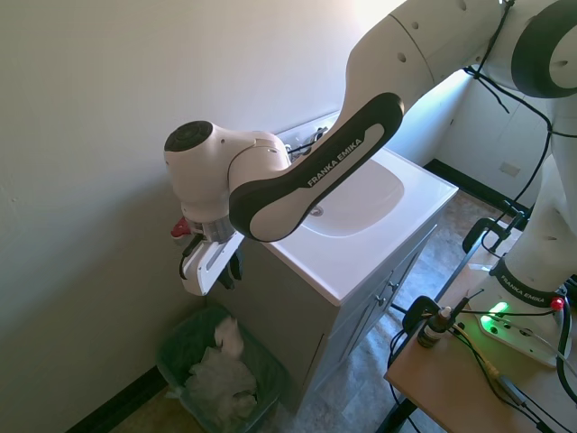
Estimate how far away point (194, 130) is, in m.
0.481
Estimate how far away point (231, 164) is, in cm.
50.7
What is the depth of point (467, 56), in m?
0.425
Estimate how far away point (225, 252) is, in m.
0.621
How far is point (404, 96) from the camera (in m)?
0.429
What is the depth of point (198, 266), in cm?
55.0
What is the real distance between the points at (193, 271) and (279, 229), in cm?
17.8
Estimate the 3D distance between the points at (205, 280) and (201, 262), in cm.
3.9
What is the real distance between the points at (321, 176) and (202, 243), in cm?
24.4
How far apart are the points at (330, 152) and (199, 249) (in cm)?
27.1
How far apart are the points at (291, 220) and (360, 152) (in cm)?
12.0
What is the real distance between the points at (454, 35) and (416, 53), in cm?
4.3
